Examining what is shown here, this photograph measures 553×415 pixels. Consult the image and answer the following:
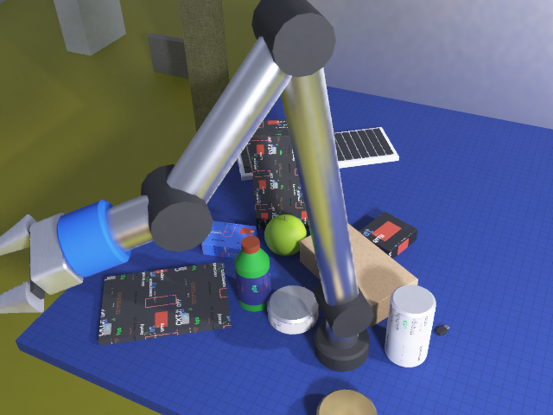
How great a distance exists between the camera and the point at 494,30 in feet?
4.576

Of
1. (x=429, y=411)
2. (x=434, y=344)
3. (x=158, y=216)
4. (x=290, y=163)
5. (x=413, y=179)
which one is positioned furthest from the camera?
(x=413, y=179)

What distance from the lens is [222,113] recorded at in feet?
2.050

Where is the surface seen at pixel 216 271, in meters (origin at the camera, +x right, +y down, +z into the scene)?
(-0.109, 0.116, 1.117)

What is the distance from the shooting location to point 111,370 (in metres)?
0.968

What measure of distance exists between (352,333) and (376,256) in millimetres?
206

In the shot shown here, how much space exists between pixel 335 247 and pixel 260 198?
39.4 centimetres

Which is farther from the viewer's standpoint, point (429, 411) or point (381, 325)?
point (381, 325)

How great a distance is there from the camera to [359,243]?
1100 mm

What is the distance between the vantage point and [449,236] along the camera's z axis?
3.884 ft

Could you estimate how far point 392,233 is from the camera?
1154mm

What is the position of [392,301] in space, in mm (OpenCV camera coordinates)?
(170, 137, 899)

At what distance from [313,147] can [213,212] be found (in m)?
0.607

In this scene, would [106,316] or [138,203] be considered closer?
[138,203]

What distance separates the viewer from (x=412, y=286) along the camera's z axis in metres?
0.918

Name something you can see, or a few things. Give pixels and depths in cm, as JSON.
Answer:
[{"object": "book", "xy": [164, 303], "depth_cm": 105.9}, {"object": "can", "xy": [409, 325], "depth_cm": 88.7}, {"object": "box", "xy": [390, 234], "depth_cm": 115.1}]

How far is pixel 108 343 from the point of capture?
1.008 metres

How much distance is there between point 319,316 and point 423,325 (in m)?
0.207
